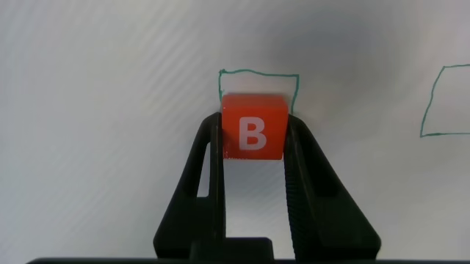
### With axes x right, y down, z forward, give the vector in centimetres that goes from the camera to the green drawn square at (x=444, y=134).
12.0, 0.2, 13.2

